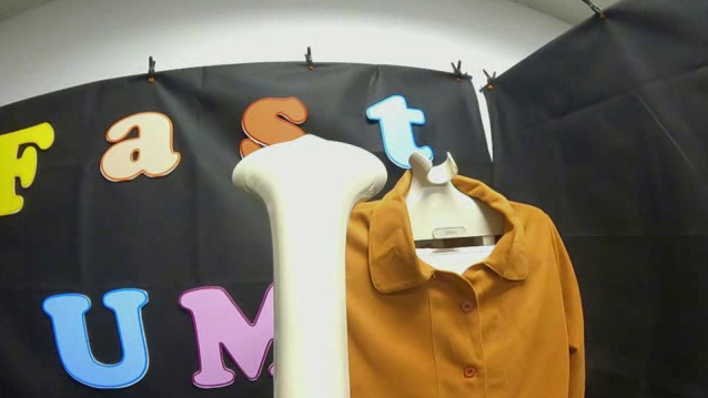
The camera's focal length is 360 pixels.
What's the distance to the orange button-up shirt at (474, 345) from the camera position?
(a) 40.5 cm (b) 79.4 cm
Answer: a
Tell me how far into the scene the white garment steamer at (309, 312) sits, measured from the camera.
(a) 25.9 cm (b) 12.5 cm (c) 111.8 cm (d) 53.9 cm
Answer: b
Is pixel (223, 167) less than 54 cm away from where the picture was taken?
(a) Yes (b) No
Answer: b
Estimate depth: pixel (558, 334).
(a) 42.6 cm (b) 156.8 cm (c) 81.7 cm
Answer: a
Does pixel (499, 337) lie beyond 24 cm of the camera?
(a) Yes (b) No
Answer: a
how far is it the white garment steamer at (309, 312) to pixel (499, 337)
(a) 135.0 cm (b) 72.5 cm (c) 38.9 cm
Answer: c
